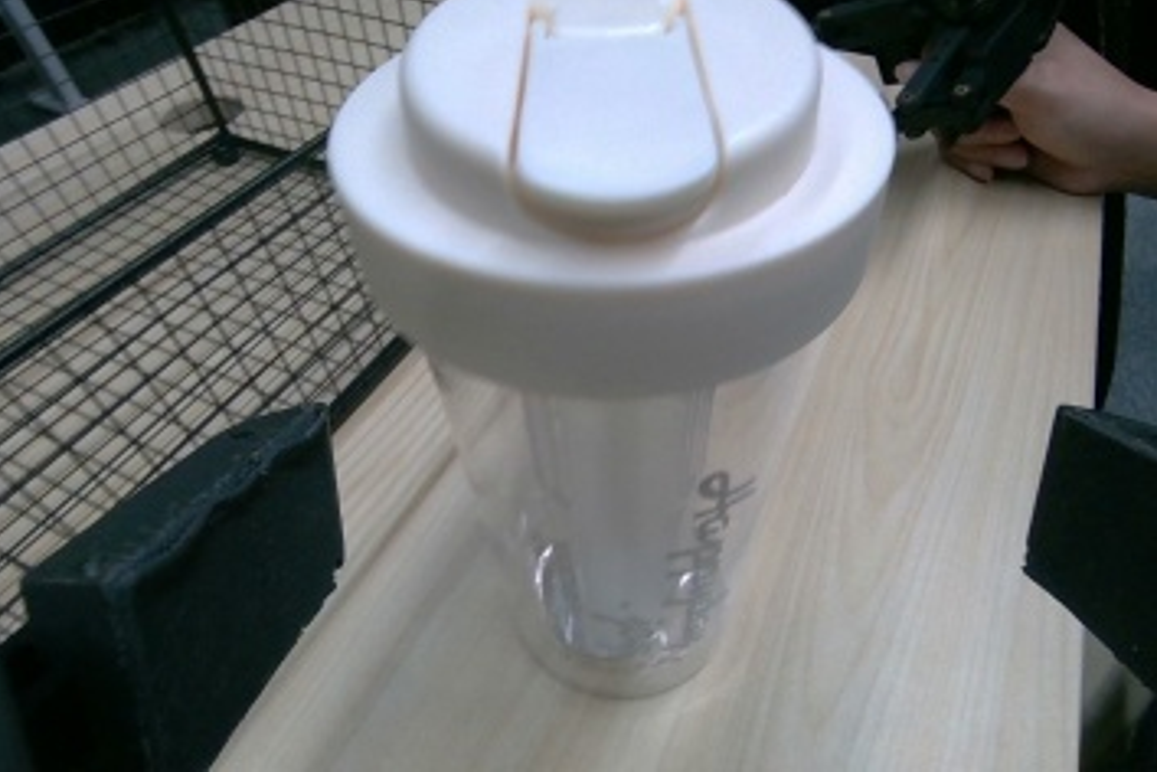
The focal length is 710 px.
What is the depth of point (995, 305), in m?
0.320
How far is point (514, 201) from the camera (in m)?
0.084
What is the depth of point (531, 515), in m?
0.140
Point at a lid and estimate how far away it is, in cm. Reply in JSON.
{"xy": [609, 155], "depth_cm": 8.4}
